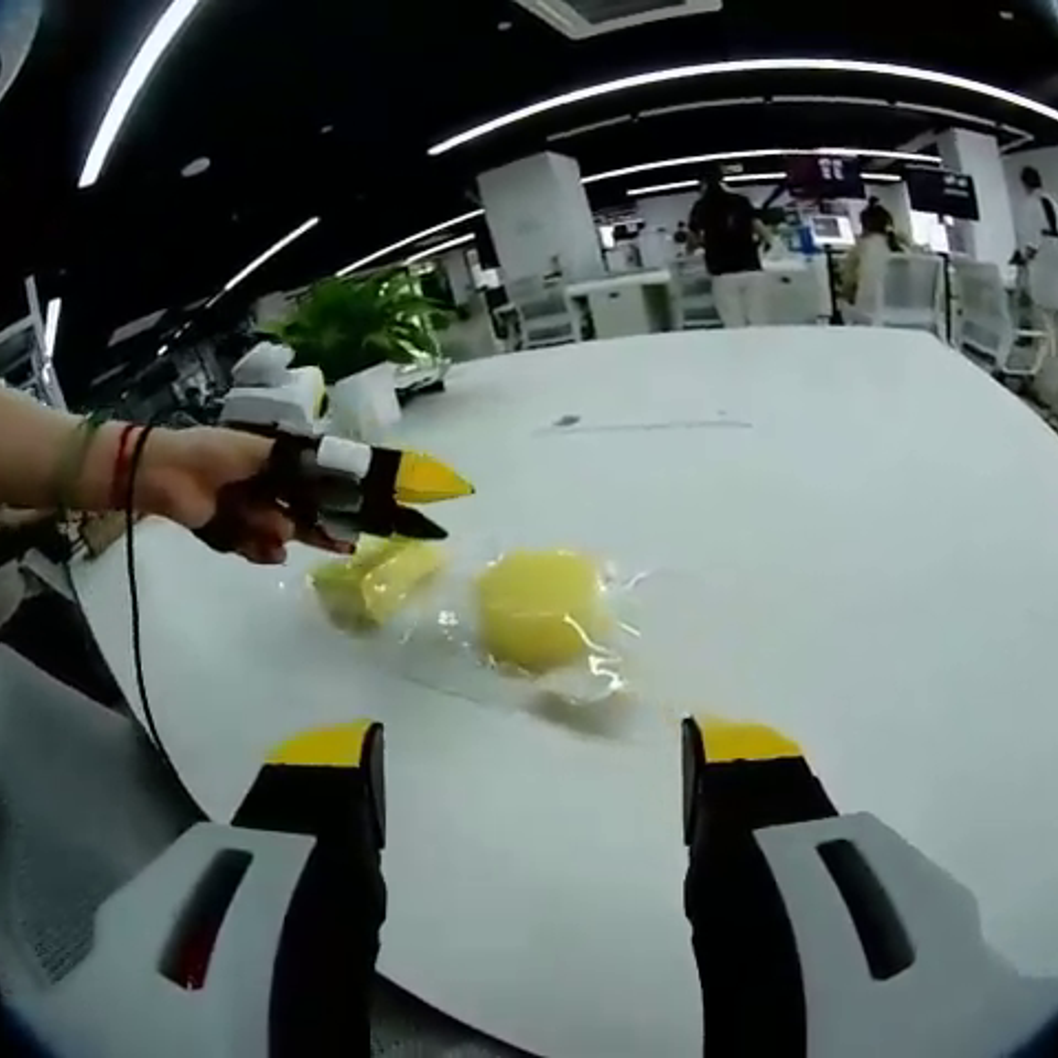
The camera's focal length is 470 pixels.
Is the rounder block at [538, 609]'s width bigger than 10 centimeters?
No.

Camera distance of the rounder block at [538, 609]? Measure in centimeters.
26.5 centimeters.

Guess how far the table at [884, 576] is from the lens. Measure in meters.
0.245 meters.

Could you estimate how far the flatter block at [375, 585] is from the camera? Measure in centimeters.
35.1 centimeters.

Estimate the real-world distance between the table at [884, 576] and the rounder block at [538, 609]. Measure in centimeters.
23.3 centimeters.

